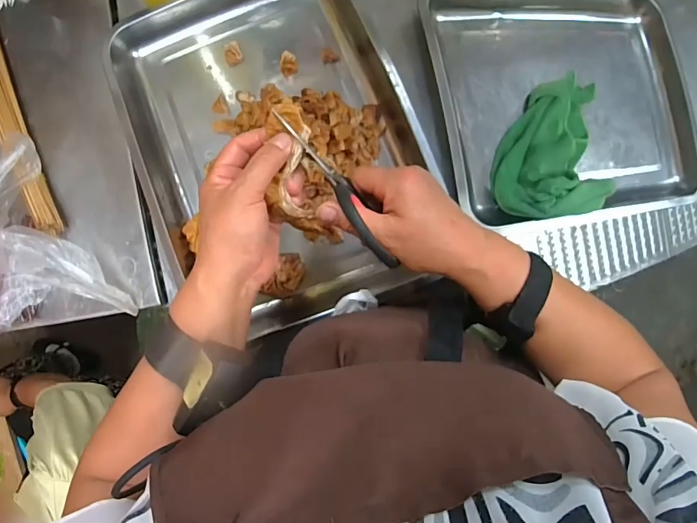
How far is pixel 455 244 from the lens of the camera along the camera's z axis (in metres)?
0.34

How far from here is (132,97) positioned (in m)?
0.47

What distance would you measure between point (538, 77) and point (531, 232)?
38.49 inches

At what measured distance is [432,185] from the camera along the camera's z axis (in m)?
0.35

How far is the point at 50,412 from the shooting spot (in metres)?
0.53

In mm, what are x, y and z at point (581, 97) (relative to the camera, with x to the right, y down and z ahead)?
(298, -190, 509)

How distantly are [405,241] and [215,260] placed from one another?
135 millimetres

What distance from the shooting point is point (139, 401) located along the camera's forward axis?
306 millimetres

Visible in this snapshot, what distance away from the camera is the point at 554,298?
334 millimetres

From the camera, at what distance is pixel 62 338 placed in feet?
3.88

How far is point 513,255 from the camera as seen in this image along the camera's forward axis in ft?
1.12

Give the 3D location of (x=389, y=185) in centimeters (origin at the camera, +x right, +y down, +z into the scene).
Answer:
(3.1, -5.6, 34.8)

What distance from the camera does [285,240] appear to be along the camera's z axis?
511mm

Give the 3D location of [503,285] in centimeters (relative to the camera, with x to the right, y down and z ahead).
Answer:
(11.6, 1.9, 33.9)
